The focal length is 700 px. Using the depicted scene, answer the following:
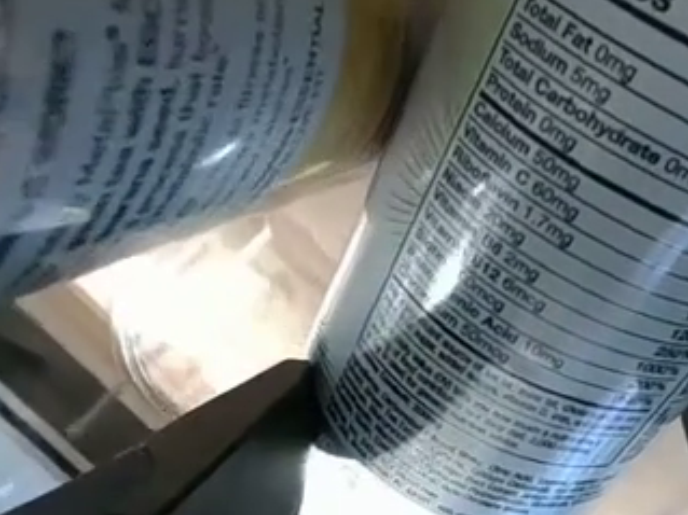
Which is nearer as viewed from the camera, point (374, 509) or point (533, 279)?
point (533, 279)

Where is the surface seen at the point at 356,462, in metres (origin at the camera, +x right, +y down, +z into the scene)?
(0.002, 0.028, 0.097)

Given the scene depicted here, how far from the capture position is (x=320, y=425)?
0.103 meters

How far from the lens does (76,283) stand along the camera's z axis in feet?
0.618

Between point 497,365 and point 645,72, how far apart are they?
37 millimetres

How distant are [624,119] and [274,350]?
4.61 inches

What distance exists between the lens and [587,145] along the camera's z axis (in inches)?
2.74

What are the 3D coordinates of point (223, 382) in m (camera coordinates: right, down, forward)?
(-0.030, 0.032, 0.183)

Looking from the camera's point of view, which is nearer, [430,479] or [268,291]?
[430,479]

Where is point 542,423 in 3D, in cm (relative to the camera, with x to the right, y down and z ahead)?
(2.4, 2.0, 8.3)

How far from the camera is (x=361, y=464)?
97 millimetres

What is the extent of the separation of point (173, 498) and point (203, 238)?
0.103m

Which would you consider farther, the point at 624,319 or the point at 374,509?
the point at 374,509

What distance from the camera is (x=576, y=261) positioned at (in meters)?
0.074

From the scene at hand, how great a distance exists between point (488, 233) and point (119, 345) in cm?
13.9

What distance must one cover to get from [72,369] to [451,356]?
0.150m

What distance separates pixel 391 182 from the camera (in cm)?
9.1

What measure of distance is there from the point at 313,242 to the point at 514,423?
3.00 inches

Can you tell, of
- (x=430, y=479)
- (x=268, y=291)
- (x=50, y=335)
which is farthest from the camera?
(x=50, y=335)

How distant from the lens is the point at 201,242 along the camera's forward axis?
0.165 metres

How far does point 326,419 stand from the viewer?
102 millimetres

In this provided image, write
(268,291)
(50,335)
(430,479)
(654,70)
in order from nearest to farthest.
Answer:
1. (654,70)
2. (430,479)
3. (268,291)
4. (50,335)

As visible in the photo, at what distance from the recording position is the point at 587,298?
75mm
